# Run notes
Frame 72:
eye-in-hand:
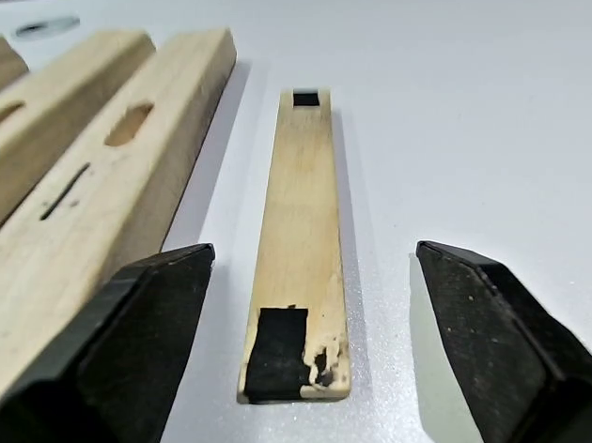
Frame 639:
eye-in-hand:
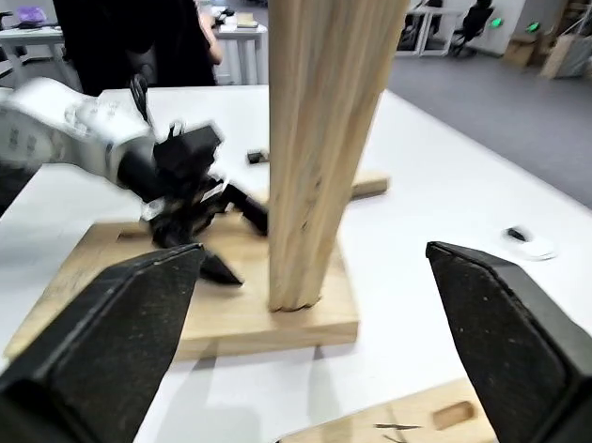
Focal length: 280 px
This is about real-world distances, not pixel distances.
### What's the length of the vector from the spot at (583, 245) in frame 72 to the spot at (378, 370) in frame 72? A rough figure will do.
9 centimetres

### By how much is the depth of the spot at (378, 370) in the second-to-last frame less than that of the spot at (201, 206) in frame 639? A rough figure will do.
20 centimetres

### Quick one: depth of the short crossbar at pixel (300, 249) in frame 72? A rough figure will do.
9 centimetres

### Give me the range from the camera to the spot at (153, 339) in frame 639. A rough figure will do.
7 centimetres

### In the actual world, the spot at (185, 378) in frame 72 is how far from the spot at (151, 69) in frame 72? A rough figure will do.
15 centimetres

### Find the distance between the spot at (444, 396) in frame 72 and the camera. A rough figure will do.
7 centimetres

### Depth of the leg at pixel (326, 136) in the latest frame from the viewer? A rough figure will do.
12 centimetres

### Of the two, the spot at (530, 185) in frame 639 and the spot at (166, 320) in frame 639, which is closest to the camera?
The spot at (166, 320) in frame 639

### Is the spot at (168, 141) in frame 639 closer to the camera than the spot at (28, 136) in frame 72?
No

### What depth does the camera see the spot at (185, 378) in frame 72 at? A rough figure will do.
8 centimetres

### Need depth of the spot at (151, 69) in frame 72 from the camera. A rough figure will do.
15 centimetres

